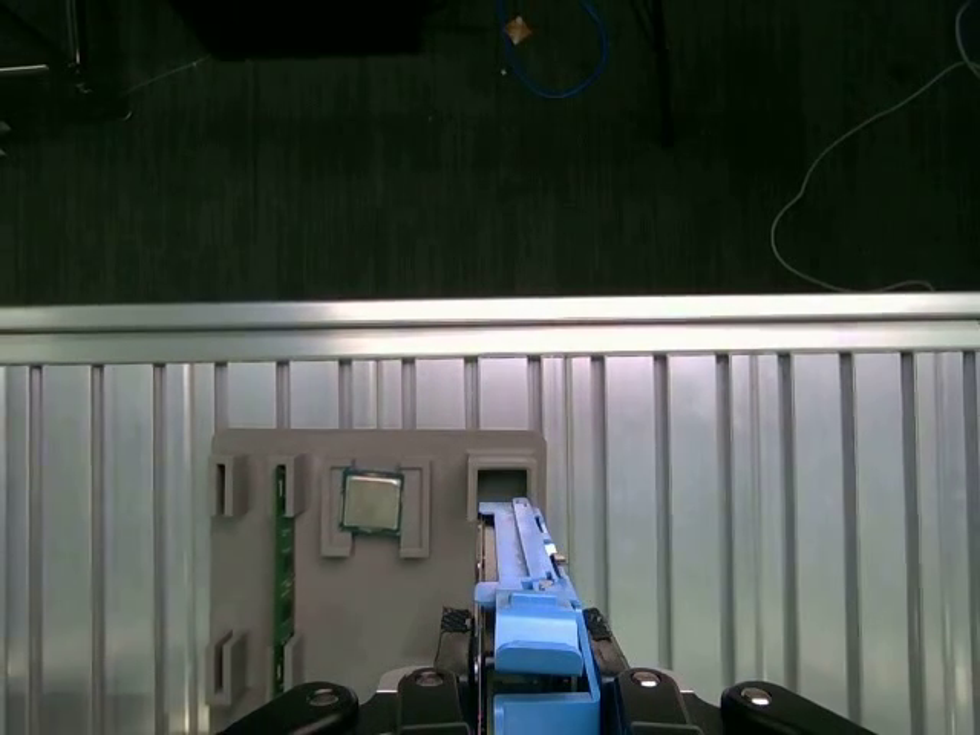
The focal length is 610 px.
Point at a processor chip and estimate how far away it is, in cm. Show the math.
Position in the image: (372, 493)
Opposite edges: (370, 531), (374, 472)
Apparent size = sqrt((374 - 370)**2 + (531 - 472)**2) = 59 px
Real size ~ 3.5 cm
Depth = focal length * real size / apparent size = 610 * 3.5 / 59 = 36.2 cm
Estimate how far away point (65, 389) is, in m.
0.378
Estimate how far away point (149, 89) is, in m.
1.222
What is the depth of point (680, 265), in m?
1.213
